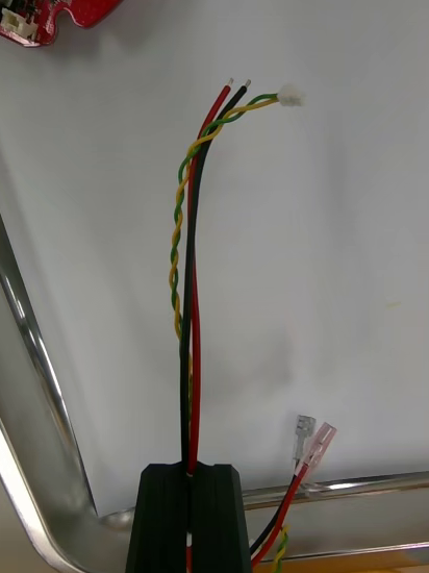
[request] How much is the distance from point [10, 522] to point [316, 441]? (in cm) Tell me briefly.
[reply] A string stretched from point [10, 522] to point [316, 441] would measure 17 centimetres.
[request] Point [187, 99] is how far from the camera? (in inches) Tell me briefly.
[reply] In camera coordinates, point [187, 99] has a depth of 6 inches.
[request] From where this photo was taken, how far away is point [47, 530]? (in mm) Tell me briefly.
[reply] From the viewpoint of this photo, point [47, 530] is 174 millimetres away.
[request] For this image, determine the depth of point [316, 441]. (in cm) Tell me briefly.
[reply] The camera is separated from point [316, 441] by 19 centimetres.
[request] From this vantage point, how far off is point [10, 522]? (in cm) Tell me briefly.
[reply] Point [10, 522] lies at roughly 21 centimetres from the camera.
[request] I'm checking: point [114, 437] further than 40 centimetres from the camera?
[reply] No.
